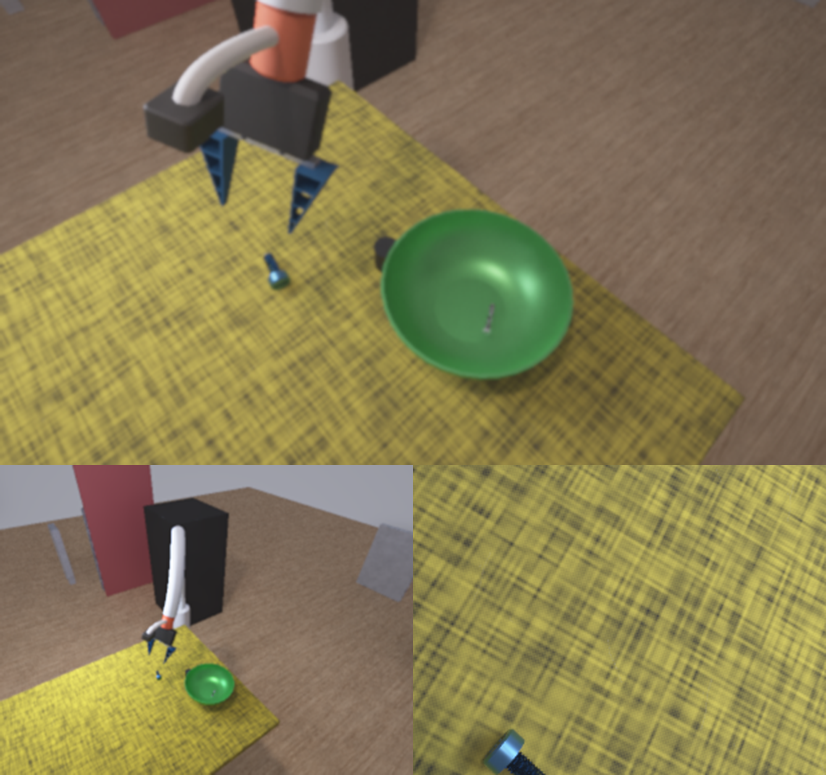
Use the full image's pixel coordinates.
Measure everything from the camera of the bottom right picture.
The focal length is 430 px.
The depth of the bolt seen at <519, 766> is nine inches.
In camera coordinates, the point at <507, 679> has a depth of ten inches.
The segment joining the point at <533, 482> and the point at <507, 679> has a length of five inches.
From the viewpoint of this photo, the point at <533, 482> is ten inches away.
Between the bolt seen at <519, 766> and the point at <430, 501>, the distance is six inches.
